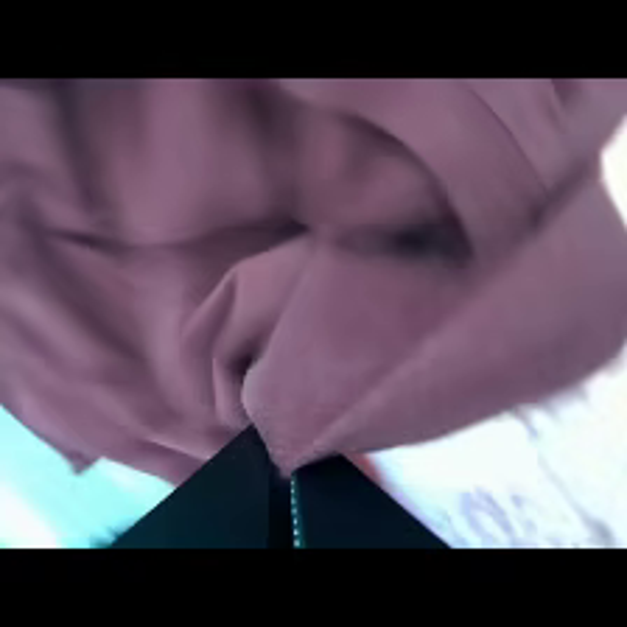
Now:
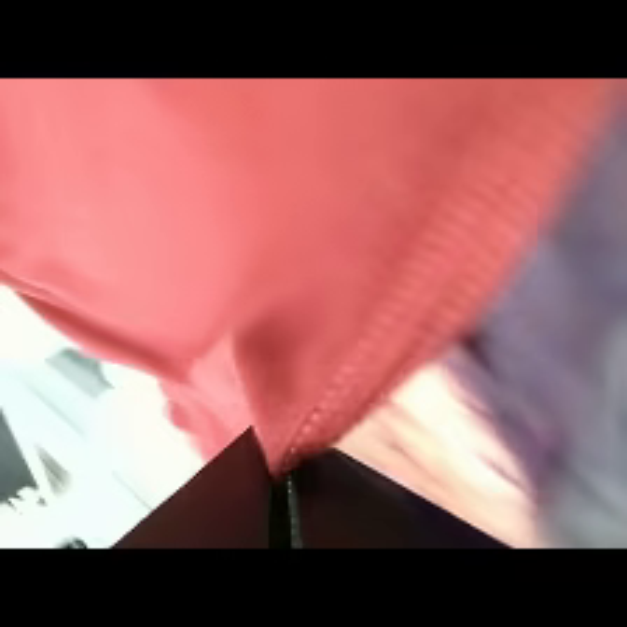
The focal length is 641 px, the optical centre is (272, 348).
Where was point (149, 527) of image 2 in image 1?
on the gripper
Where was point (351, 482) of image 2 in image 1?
on the gripper
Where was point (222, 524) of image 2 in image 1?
on the gripper
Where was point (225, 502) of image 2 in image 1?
on the gripper
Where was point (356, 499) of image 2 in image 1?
on the gripper
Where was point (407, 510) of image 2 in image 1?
on the gripper
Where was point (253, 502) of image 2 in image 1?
on the gripper
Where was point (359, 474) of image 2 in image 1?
on the gripper
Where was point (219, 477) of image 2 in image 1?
on the gripper
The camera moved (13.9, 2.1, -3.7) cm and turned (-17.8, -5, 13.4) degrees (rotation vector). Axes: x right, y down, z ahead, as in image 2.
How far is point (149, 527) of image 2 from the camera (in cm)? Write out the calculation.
Match in image 1: it moves with the camera, so can't triangulate
Estimated depth: about 10.1 cm
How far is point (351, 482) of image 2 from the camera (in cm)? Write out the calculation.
Match in image 1: it moves with the camera, so can't triangulate
Estimated depth: about 12.3 cm
